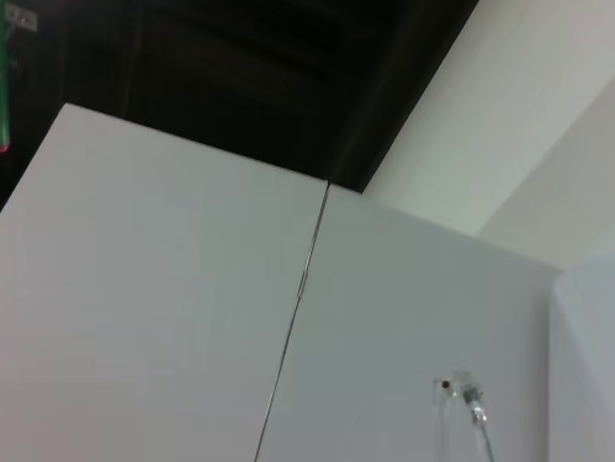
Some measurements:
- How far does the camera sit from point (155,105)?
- 355.9 cm.
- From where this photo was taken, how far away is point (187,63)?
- 333.1 cm.
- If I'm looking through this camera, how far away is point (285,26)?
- 308.0 cm.
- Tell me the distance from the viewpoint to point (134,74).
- 343.1 cm.
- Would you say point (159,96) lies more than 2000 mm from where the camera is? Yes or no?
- Yes.
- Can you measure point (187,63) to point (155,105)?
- 32.7 cm.
